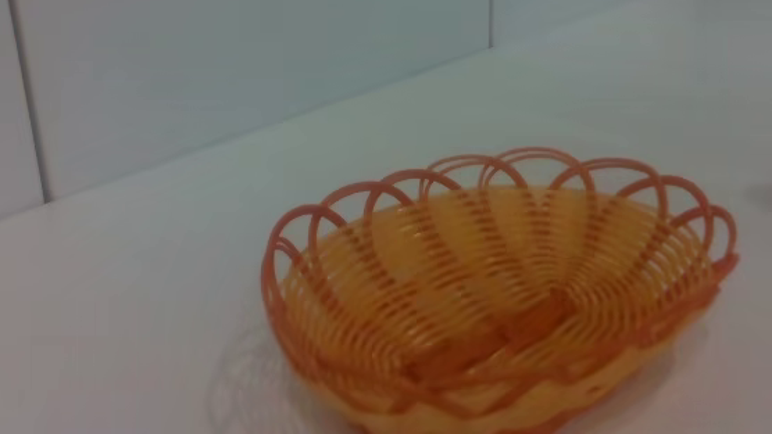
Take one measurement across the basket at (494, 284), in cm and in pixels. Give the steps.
Physical size ~ 15.0 cm
Edges: (261, 291), (718, 291)
Apparent size = 718 - 261 = 457 px
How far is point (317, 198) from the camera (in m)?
0.448
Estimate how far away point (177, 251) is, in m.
0.403
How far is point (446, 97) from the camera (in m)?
0.588
